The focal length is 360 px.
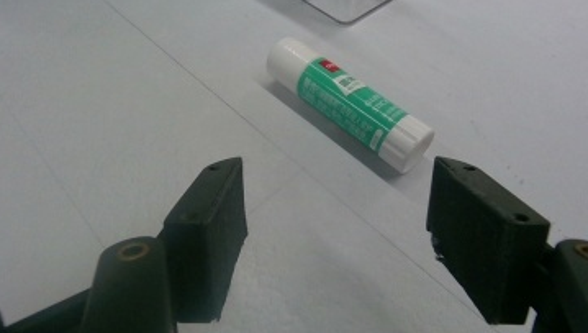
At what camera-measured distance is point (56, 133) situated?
0.650 feet

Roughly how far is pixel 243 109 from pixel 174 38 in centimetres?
8.2

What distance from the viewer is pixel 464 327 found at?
0.455 feet

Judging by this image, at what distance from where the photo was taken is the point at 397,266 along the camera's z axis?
0.153 m

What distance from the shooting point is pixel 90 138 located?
0.641 ft

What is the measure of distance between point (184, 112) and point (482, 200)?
6.65 inches

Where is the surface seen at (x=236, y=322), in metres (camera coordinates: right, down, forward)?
(-0.023, 0.062, 0.143)

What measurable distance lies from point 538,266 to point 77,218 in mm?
181

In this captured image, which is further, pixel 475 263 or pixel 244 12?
pixel 244 12

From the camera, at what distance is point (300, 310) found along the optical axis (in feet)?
0.473

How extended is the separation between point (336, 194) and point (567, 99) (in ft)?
0.497

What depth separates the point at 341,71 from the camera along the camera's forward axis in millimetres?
183

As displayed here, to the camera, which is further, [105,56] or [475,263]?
[105,56]

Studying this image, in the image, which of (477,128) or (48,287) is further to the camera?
(477,128)

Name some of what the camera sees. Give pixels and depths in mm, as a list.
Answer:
- green-and-white glue stick [348,100]: 173 mm

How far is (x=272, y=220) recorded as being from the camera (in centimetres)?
16.6

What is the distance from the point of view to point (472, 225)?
3.08 inches

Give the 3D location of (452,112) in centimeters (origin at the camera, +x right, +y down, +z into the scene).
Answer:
(9.0, -3.1, 19.8)
